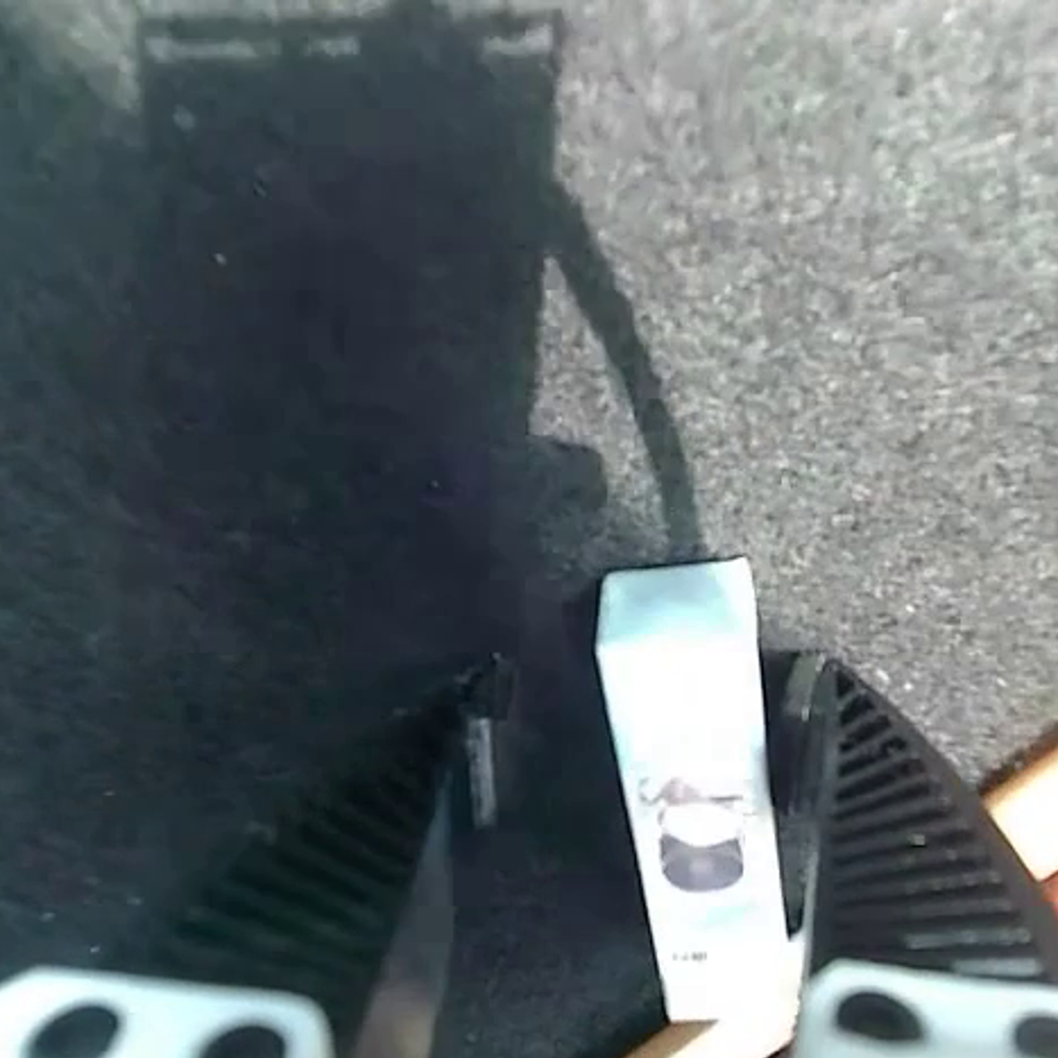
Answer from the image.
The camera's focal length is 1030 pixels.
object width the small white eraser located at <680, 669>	1.7 cm
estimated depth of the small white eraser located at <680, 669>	12.0 cm
